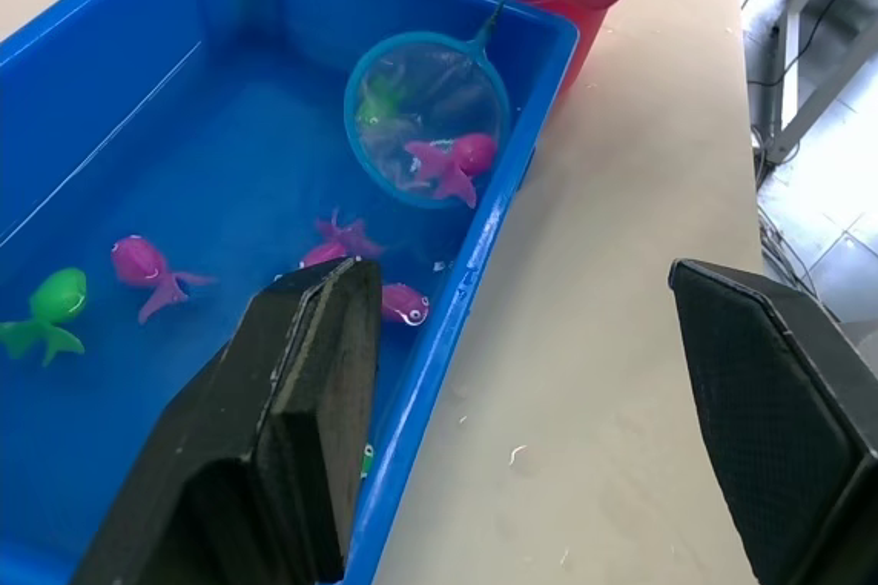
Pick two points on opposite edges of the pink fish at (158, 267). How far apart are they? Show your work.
Real span ≈ 3.0 cm
Opposite edges: (142, 237), (177, 302)
Apparent span = √((177 - 142)² + (302 - 237)²) = 74 px
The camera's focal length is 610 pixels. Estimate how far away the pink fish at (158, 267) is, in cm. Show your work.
Distance = focal length × real span / apparent span = 610 × 3.0 / 74 = 24.7 cm
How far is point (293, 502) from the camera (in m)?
0.06
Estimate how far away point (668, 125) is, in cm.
41.5
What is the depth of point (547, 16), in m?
0.28
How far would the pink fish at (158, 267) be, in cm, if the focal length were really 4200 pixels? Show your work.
Distance = focal length × real span / apparent span = 4200 × 3.0 / 74 = 170.3 cm
